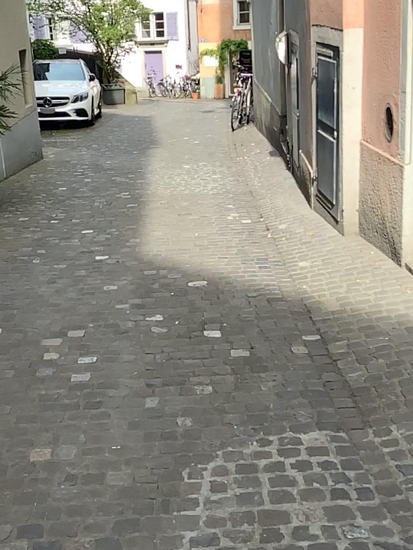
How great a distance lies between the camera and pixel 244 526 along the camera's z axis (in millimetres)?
2731

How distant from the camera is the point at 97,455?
10.5 feet

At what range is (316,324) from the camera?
450cm

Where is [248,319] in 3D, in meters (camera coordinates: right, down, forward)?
(0.23, 0.24, 4.62)

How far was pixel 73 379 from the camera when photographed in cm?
390

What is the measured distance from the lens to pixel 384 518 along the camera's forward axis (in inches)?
108

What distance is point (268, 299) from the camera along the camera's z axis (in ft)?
16.2

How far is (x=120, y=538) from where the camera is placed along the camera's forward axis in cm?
268

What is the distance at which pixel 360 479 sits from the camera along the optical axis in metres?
2.99

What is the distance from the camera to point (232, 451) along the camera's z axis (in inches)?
127
